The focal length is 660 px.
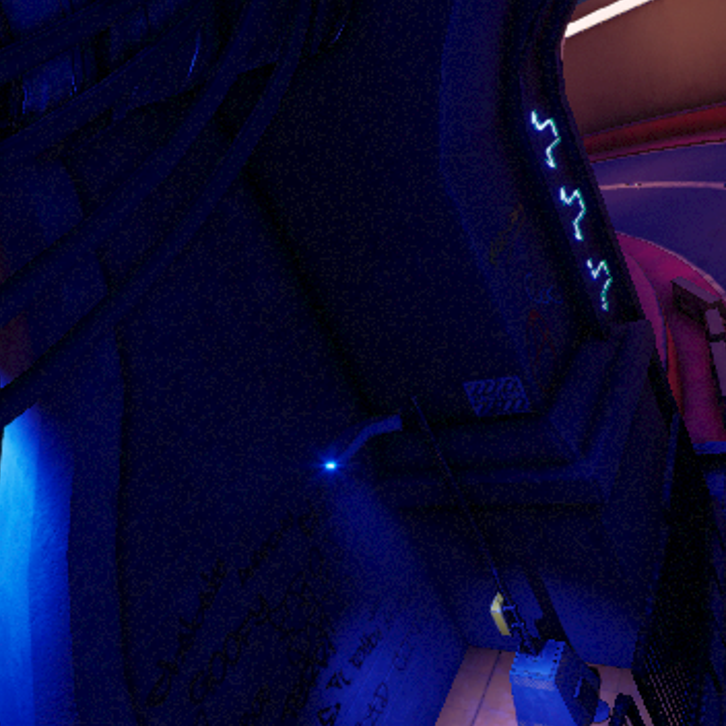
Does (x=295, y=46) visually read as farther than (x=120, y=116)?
Yes

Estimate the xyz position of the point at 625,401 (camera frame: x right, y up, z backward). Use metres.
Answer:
(3.96, -0.55, -10.32)

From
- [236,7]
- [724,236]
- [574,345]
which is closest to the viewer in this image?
[236,7]

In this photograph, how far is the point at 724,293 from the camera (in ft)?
67.4

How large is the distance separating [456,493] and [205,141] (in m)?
6.17

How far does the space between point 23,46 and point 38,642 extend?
5528 mm

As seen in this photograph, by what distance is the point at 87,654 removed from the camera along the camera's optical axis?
262 inches

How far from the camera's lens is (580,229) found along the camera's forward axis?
12.1 meters

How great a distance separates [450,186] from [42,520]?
618 centimetres

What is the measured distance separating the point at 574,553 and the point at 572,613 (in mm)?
1327

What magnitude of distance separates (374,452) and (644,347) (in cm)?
495

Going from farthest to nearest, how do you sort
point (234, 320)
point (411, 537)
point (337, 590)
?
point (411, 537), point (337, 590), point (234, 320)

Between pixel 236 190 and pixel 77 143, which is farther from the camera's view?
pixel 236 190

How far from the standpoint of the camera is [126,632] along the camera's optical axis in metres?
7.35

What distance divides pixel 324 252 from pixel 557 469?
455cm

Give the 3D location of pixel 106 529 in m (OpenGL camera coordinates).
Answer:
(-2.74, -1.75, -6.97)

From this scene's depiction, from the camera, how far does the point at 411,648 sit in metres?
11.3

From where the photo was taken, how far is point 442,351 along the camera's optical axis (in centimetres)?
990

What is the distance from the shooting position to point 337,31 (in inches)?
310

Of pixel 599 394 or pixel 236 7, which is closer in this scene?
pixel 236 7

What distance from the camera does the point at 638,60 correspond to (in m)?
39.2

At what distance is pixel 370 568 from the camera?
10.8 m

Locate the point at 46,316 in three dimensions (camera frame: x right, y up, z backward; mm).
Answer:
(-3424, 510, -6906)
